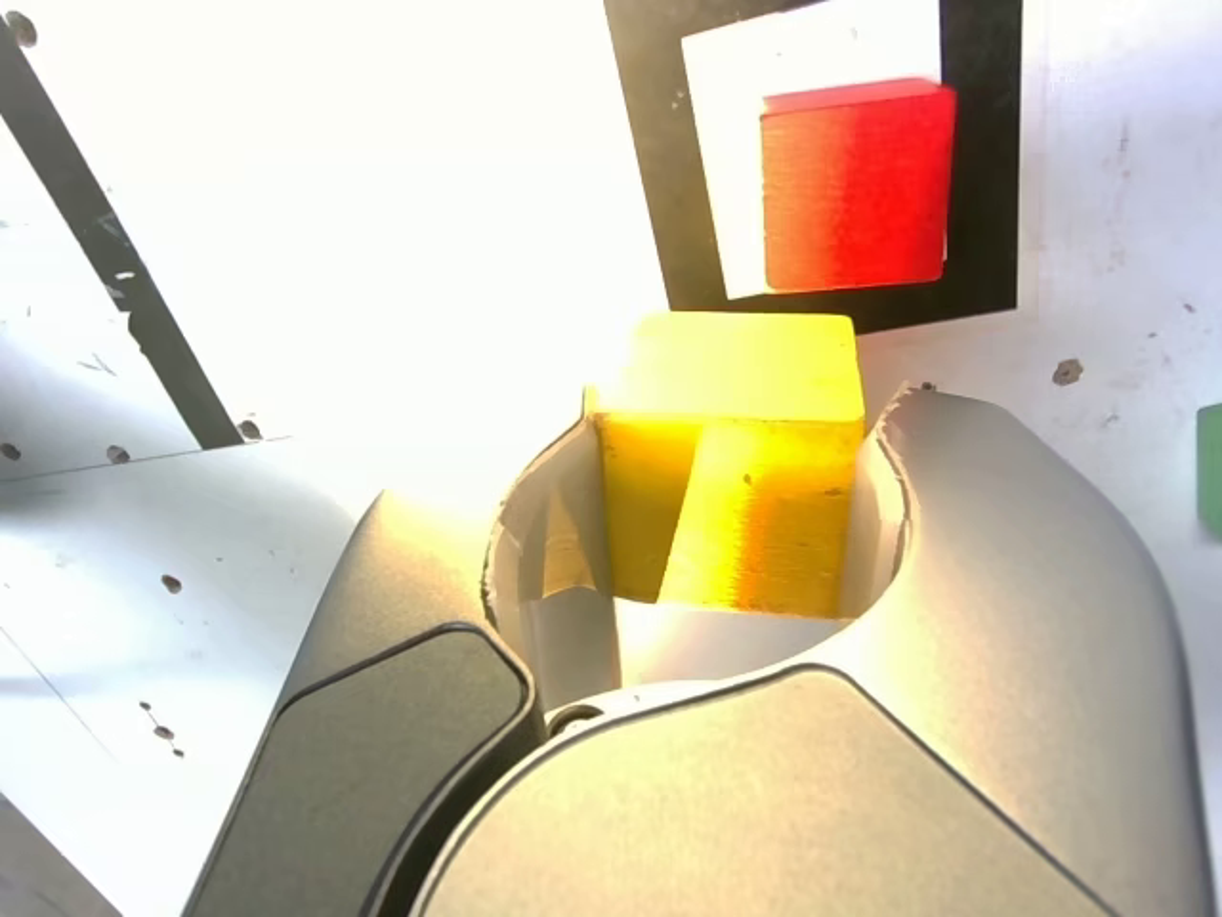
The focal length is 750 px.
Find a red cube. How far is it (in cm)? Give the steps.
Pixel: (860, 188)
Edges: (762, 188), (949, 183)
Apparent size = √((949 - 762)² + (188 - 183)²) = 187 px
Actual size ≈ 4.0 cm
Depth = focal length · actual size / apparent size = 750 · 4.0 / 187 = 16.0 cm
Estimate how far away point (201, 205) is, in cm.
23.4
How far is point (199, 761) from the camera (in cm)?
40.3
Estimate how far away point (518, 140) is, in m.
0.209
